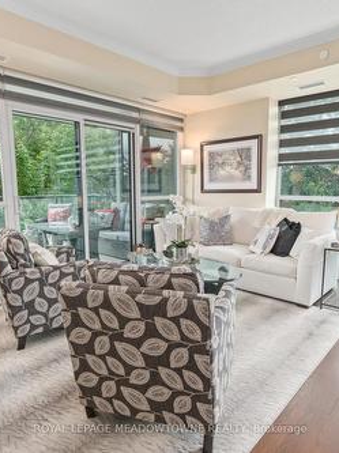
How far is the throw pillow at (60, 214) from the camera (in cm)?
391.8
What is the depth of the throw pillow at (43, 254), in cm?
264.3
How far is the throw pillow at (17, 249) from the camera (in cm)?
243.9
